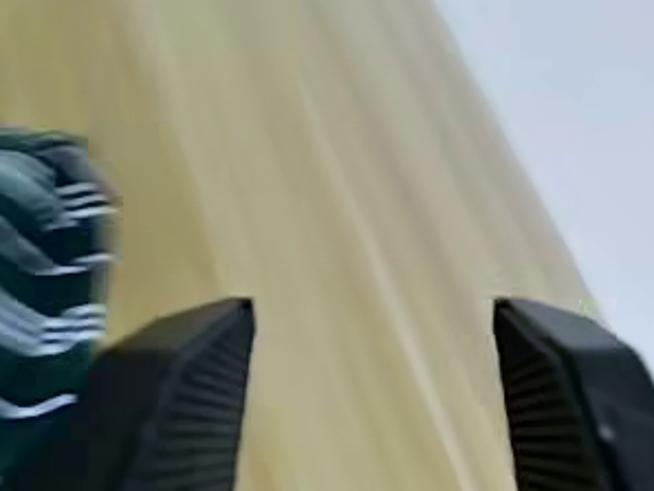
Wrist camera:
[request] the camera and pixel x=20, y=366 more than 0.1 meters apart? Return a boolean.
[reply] true
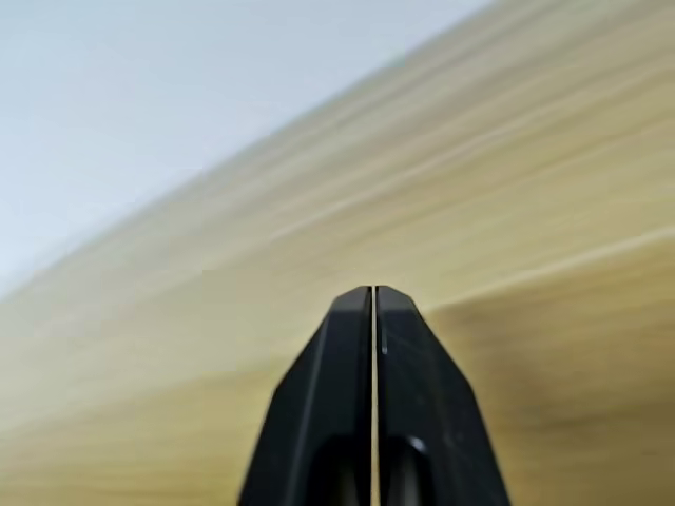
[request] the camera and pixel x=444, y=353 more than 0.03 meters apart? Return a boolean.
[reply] true
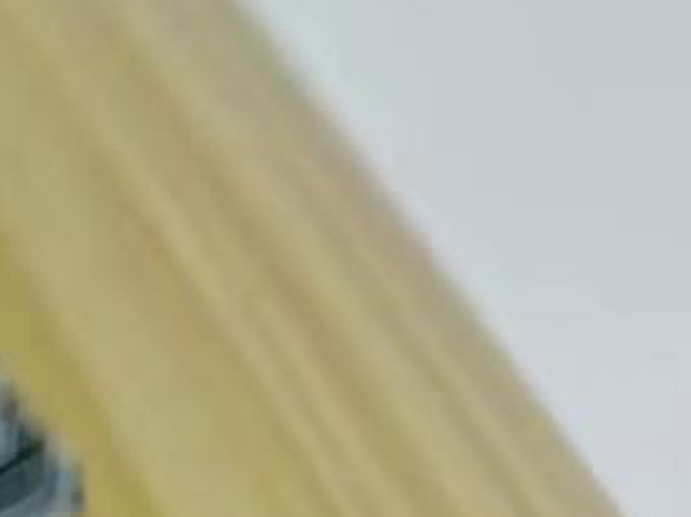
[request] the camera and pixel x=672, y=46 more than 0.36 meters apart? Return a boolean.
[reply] true
